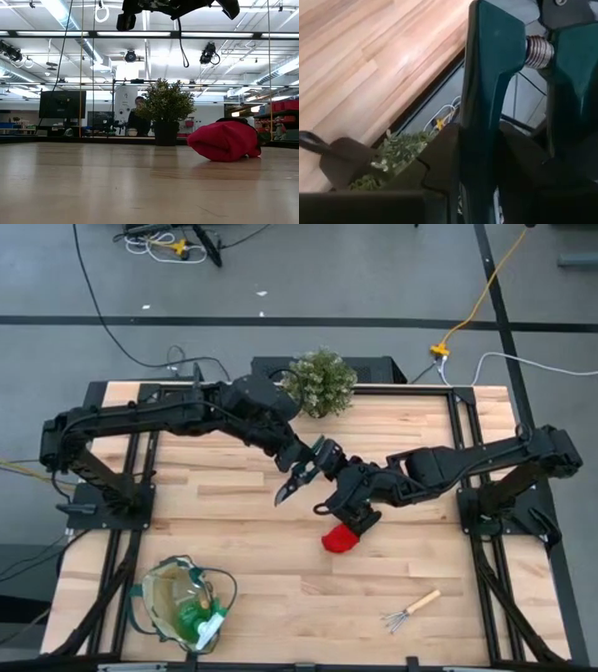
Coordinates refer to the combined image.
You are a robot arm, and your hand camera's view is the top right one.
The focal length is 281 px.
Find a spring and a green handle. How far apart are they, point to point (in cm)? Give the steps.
Spring: at (538, 50), depth ≈ 9.3 cm
Green handle: at (480, 92), depth ≈ 9.0 cm
Gap in the image plane ≈ 2.4 cm
Depth gap = 9.3 − 9.0 = 0.3 cm
Straight-line distance = √(gap in the image plane² + depth gap²) = √(2.4² + 0.3²) = 2.4 cm
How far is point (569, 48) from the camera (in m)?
0.095
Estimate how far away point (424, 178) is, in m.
0.063
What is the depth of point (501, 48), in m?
0.090
